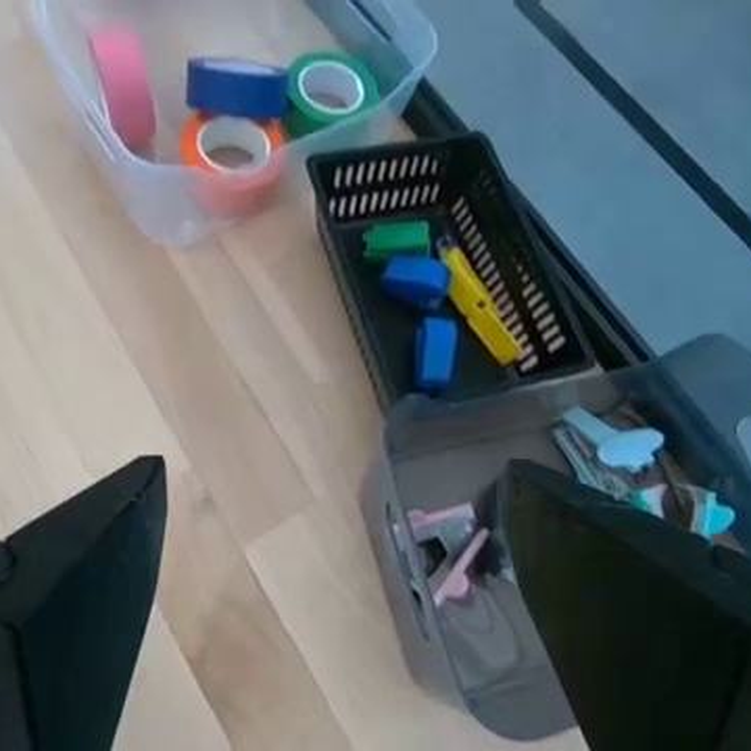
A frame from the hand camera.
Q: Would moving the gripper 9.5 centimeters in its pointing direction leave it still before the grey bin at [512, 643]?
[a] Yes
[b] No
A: a
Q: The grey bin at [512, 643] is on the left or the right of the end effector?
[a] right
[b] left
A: a
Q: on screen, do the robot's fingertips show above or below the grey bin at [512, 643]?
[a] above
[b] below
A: a
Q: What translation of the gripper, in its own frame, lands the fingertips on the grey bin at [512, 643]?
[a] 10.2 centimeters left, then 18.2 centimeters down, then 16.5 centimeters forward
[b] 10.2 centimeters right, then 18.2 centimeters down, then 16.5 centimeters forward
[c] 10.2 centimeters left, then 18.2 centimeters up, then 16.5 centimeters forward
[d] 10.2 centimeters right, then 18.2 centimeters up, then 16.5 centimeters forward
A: b
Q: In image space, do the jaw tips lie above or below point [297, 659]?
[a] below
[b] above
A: b
